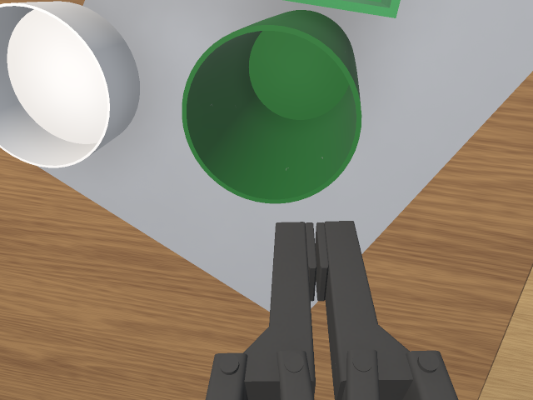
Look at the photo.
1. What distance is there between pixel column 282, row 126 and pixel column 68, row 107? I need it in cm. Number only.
16.4
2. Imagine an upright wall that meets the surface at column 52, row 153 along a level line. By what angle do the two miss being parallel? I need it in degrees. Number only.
1
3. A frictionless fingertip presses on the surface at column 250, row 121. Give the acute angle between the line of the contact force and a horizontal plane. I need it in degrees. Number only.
1
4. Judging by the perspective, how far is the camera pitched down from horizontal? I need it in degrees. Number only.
63
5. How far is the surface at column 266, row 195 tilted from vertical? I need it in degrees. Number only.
2
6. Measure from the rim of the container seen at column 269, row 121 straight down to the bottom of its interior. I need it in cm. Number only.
12.6
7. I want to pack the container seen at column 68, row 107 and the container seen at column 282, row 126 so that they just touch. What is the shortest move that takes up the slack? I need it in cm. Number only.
7.7
